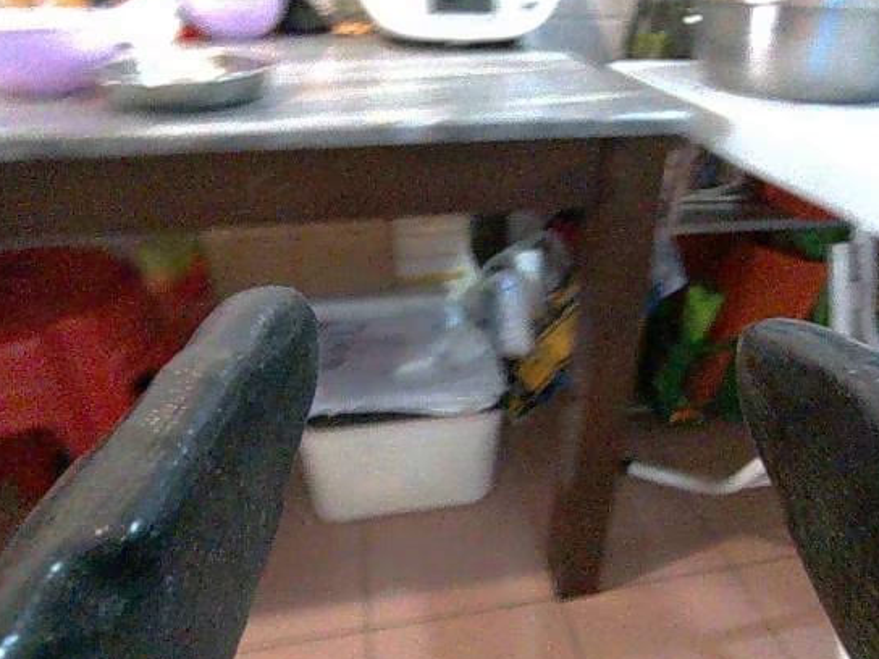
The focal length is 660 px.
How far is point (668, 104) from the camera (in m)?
0.620
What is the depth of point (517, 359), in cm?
114.0
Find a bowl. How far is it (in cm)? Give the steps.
Pixel: (222, 10)
Edge pixels: (181, 12), (283, 12)
Apparent span = 283 - 181 = 102 px
Actual span ~ 14.0 cm
Depth = focal length * actual span / apparent span = 660 * 14.0 / 102 = 90.6 cm
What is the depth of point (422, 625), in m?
0.922
